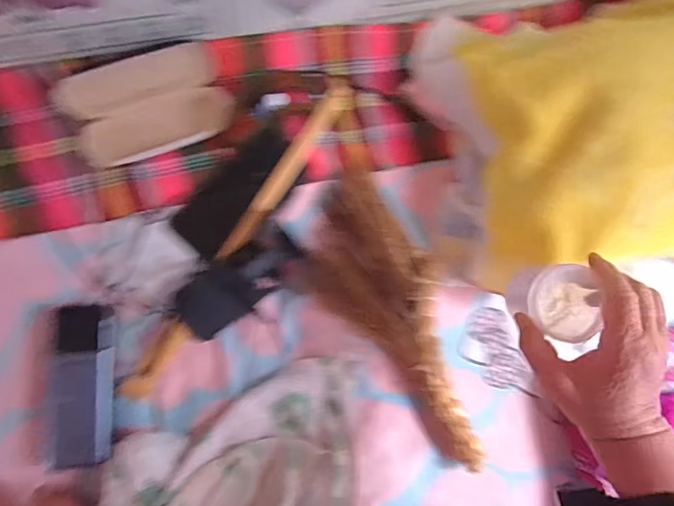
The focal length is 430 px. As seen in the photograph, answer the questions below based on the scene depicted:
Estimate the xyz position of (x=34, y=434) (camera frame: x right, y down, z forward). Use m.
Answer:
(-0.308, 0.185, 0.434)

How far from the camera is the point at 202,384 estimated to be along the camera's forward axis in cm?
47.8

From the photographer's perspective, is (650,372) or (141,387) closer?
(650,372)

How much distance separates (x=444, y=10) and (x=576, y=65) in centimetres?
18.0

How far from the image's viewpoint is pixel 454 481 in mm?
507

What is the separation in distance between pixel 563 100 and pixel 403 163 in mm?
185

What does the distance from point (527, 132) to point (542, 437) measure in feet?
1.187

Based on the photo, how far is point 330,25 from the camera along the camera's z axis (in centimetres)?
50.3

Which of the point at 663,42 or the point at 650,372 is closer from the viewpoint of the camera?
the point at 650,372

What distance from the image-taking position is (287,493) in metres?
0.450

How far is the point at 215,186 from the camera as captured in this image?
503 millimetres

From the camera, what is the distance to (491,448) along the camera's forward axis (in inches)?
20.61

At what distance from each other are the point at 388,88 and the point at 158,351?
415mm

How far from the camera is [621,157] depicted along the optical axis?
0.435m

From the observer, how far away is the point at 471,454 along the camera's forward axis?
48.7 cm

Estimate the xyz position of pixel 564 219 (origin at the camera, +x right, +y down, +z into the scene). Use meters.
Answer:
(0.240, -0.036, 0.449)

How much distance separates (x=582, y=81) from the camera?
17.25 inches

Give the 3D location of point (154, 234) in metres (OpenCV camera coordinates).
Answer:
(-0.206, -0.021, 0.482)

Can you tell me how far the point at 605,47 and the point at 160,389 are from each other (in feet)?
1.946

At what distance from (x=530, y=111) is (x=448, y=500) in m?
0.451

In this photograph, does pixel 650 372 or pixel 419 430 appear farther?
pixel 419 430
